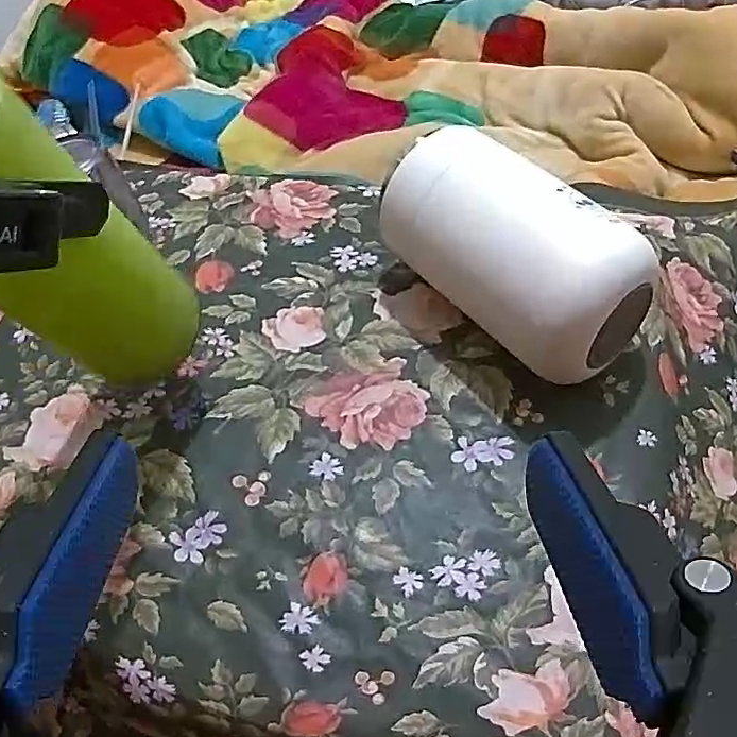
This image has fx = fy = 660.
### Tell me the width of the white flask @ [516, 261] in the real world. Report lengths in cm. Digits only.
7.9

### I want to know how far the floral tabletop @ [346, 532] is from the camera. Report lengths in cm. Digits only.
27.0

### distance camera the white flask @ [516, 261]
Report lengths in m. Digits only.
0.280

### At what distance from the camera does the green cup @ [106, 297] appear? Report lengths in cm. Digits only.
23.3

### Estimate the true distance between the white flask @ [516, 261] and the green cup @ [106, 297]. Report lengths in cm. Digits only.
17.1

